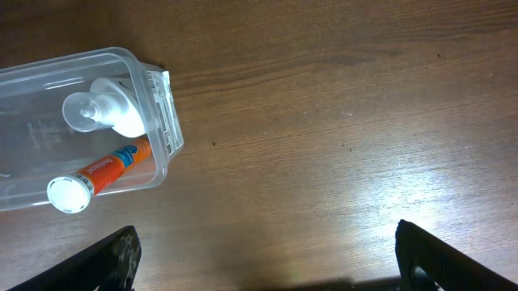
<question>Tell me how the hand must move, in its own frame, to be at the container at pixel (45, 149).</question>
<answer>0.29 meters left / 0.08 meters down / 0.25 meters forward</answer>
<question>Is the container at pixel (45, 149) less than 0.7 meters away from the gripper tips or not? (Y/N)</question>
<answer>Y</answer>
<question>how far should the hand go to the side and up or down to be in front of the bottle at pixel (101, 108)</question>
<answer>0.13 meters left / 0.01 meters up</answer>
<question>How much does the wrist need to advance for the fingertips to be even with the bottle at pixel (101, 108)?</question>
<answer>0.13 meters</answer>
